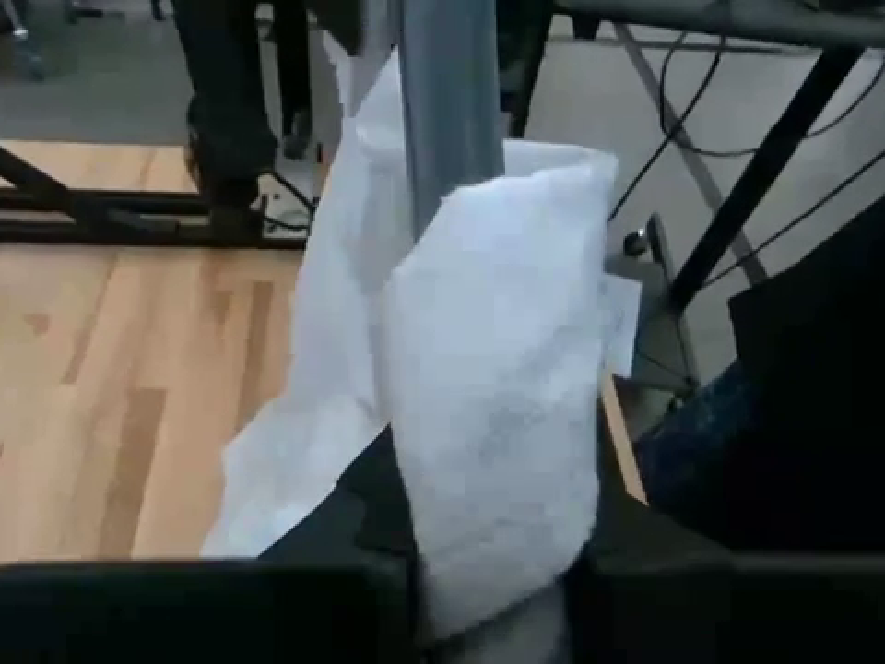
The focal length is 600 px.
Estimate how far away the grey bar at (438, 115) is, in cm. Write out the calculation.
True size ~ 1.3 cm
Opposite edges: (405, 118), (499, 112)
Size in pixels = sqrt((499 - 405)**2 + (118 - 112)**2) = 94 px
Distance from the camera = focal length * true size / size in pixels = 600 * 1.3 / 94 = 8.3 cm
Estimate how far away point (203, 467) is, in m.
0.525
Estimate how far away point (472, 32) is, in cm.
8.0
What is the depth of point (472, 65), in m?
0.080
